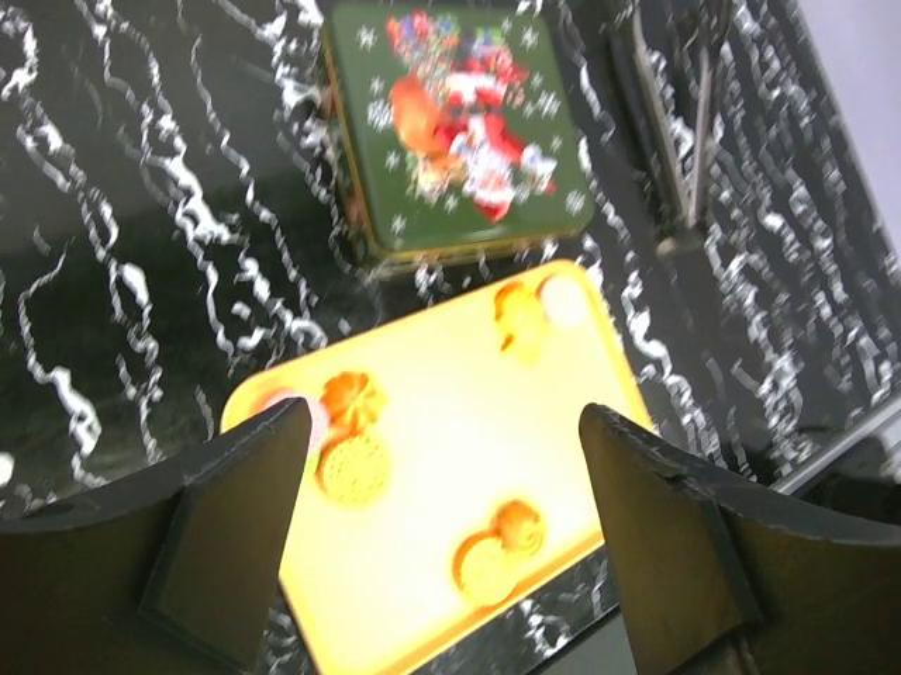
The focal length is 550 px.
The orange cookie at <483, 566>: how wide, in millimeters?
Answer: Approx. 41 millimeters.
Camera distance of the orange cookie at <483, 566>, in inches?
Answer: Approx. 15.4 inches.
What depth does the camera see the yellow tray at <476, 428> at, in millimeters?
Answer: Approx. 413 millimeters.
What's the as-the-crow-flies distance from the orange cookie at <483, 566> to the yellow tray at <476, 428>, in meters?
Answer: Approx. 0.098 meters.
